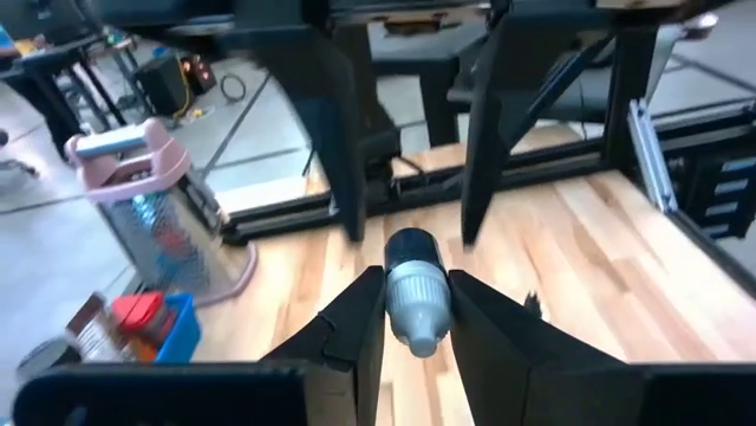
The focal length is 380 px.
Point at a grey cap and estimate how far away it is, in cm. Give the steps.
Pixel: (416, 310)
Endpoints: (418, 260), (418, 355)
Size in the image = 355 - 260 = 95 px
True size ≈ 2.3 cm
Distance from the camera = focal length * true size / size in the image = 380 * 2.3 / 95 = 9.2 cm
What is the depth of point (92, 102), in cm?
374.3
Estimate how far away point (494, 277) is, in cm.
46.0
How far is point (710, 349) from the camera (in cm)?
34.1
